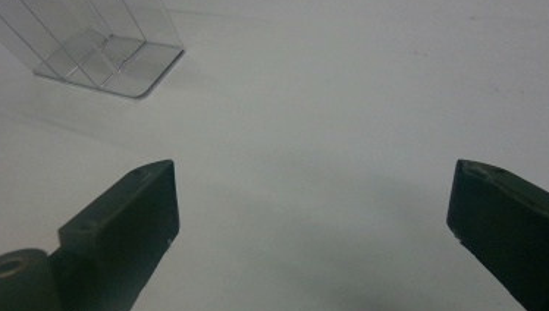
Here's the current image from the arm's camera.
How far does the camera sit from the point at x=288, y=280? Approx. 13.8 centimeters
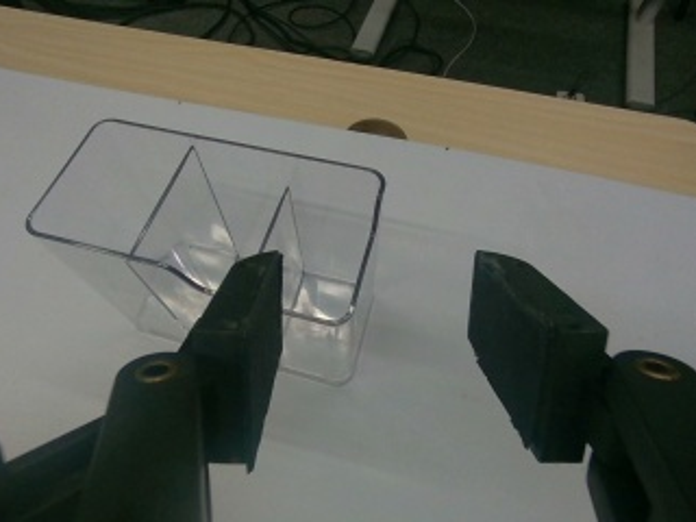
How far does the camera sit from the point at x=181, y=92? Approx. 38.6 centimeters
